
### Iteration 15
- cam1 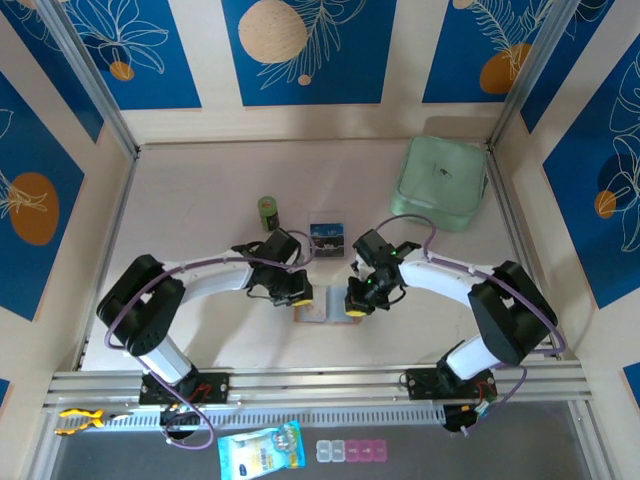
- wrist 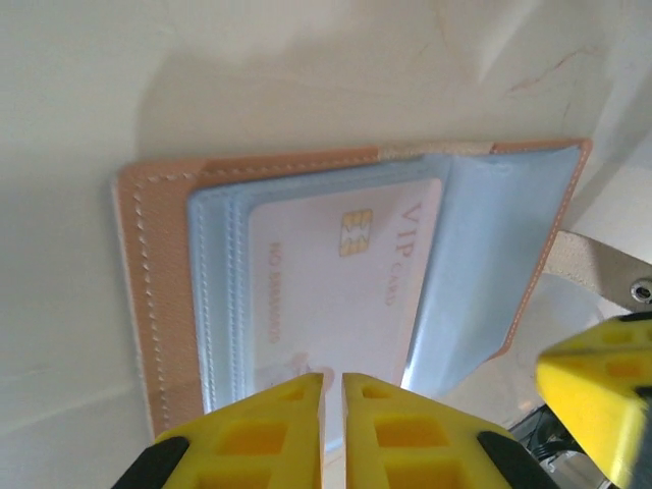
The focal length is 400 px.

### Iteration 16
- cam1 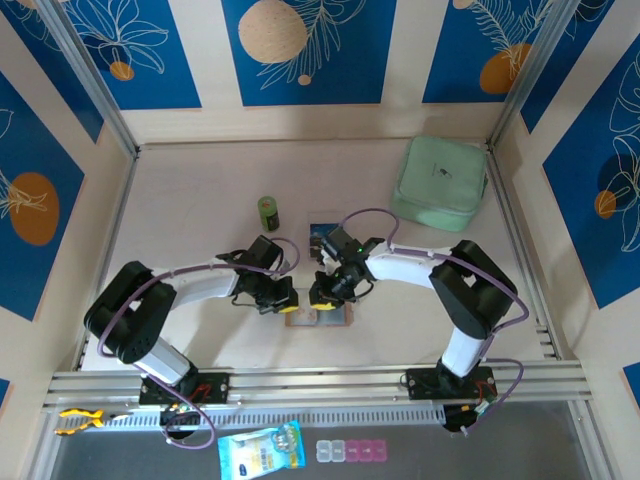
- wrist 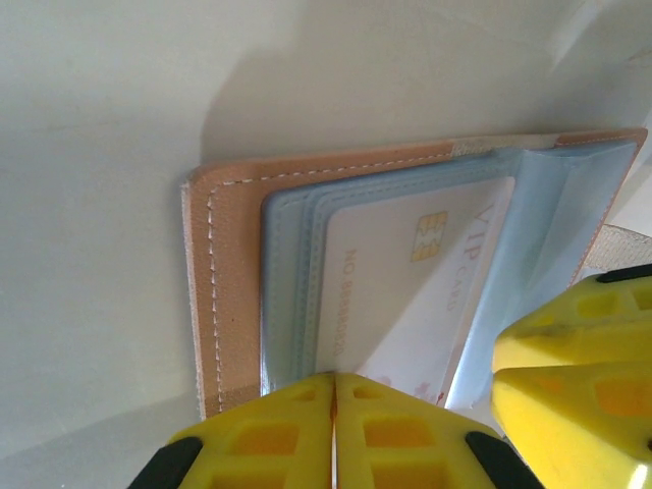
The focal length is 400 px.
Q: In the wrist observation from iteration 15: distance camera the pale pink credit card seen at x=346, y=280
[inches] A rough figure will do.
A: 4 inches or so.
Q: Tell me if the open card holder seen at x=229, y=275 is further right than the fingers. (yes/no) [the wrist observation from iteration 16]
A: No.
